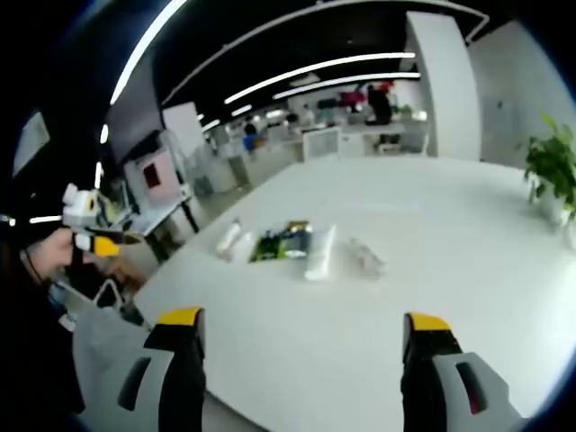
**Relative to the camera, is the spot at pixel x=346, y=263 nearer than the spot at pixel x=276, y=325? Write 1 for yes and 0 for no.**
0

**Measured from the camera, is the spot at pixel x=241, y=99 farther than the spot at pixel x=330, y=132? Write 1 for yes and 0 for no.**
1

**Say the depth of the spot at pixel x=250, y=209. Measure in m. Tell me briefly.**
Its depth is about 0.750 meters.

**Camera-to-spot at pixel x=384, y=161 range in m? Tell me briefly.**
It's about 0.900 meters away.

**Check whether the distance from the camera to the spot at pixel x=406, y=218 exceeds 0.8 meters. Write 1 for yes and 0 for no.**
0

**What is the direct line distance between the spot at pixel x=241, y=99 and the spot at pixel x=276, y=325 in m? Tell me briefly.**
I get 5.711 meters.

